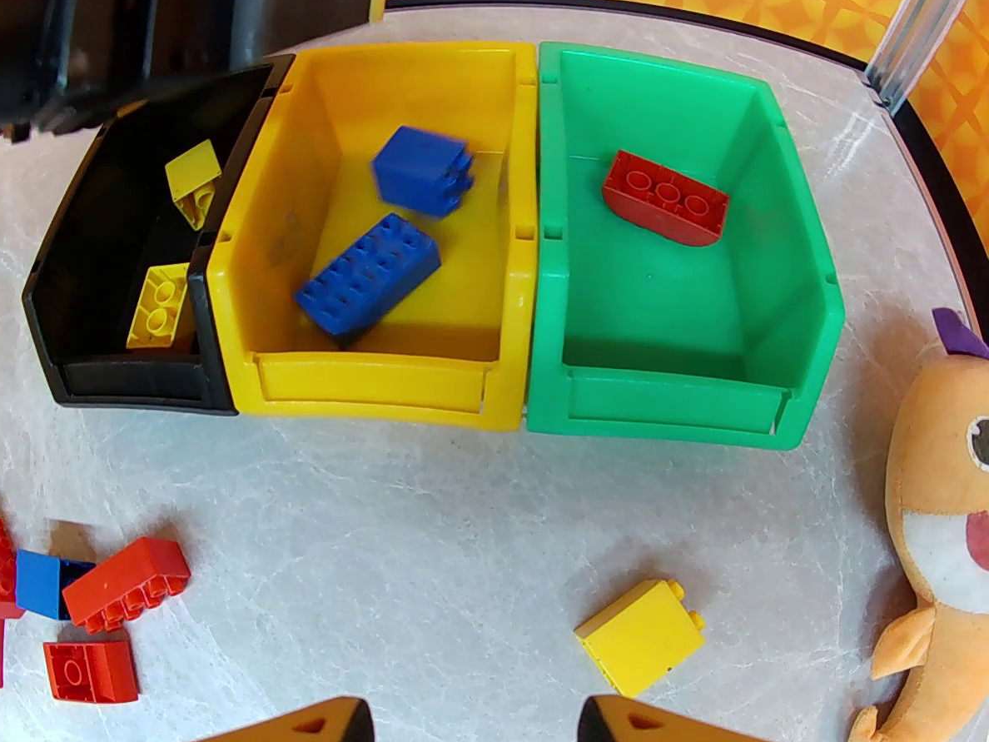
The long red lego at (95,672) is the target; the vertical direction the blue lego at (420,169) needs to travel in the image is down.
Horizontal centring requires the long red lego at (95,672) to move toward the right.
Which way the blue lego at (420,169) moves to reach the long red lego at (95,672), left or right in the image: left.
